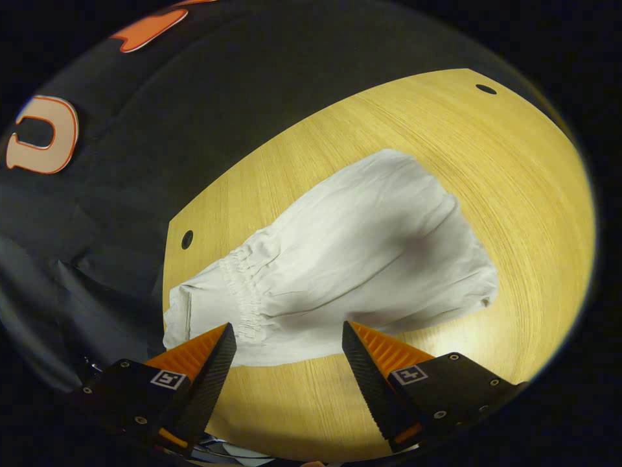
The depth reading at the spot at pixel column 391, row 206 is twenty centimetres.
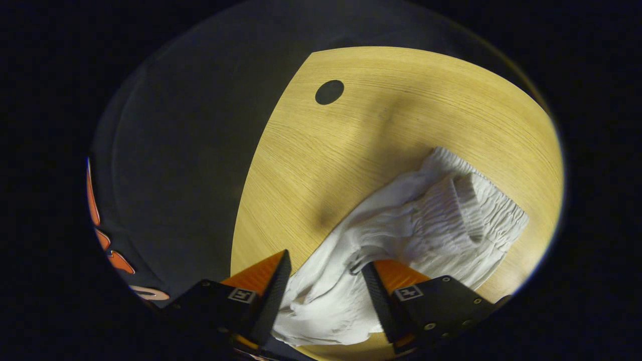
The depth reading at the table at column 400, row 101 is sixteen centimetres.
